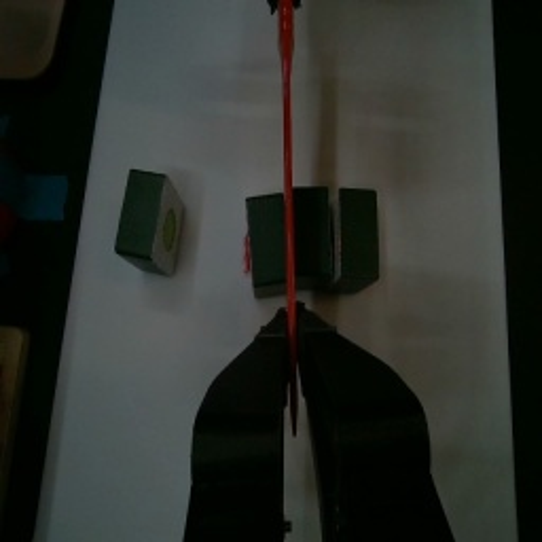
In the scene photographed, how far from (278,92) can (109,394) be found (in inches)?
6.77

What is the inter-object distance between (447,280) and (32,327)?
0.25m

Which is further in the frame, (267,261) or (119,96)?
(119,96)

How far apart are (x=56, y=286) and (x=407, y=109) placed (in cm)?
23.3

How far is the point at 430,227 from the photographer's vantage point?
200mm

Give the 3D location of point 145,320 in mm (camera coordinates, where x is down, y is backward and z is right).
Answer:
(21, -195, -75)

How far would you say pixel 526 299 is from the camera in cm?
19.5

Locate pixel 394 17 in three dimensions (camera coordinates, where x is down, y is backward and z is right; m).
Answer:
(-0.127, -0.217, 0.081)

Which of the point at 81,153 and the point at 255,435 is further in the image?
the point at 81,153

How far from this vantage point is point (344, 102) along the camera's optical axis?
0.21 m

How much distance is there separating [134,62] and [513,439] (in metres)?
0.29

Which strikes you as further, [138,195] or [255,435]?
[138,195]

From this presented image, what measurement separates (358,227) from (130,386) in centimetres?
14.3

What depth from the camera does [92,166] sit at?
0.680 feet

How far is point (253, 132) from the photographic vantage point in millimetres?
209

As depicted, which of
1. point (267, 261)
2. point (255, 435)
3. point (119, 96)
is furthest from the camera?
point (119, 96)

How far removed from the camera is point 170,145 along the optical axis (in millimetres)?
208

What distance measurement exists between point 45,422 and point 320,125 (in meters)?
0.21

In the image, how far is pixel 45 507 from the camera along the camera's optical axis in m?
0.18

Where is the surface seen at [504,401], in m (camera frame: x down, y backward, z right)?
(0.055, -0.188, 0.133)

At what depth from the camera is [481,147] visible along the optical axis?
0.676 feet

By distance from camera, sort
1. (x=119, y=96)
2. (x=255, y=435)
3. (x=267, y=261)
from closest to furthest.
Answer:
1. (x=255, y=435)
2. (x=267, y=261)
3. (x=119, y=96)

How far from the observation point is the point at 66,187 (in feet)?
0.68
